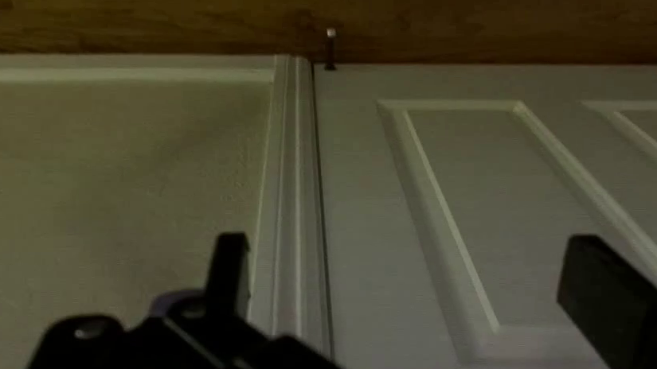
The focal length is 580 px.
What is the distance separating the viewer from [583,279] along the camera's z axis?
15.3 centimetres

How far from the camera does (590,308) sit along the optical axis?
0.489ft

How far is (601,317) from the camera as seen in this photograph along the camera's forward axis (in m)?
0.14

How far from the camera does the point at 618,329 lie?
13.6 centimetres

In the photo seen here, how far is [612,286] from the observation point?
13.9cm

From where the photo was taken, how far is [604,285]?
143 millimetres

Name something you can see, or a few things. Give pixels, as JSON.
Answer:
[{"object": "wood floor", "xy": [184, 17]}, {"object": "small door stop", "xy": [330, 49]}]

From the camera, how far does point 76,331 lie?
107 mm

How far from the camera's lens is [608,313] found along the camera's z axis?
0.14 m
